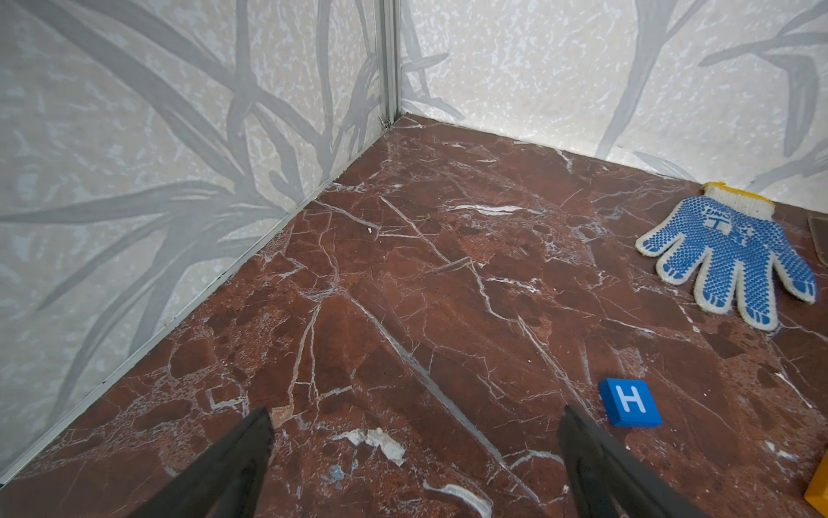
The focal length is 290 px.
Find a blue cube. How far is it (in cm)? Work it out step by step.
Pixel: (631, 409)
Edges: (605, 411), (651, 396)
Span in the image = sqrt((651 - 605)^2 + (411 - 396)^2) = 48 px
True span ≈ 3.5 cm
Depth = focal length * true span / span in the image = 290 * 3.5 / 48 = 21.1 cm
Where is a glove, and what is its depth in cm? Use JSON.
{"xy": [720, 231], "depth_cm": 34.5}
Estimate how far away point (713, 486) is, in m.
0.200
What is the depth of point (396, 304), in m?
0.289
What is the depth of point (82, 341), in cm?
26.8
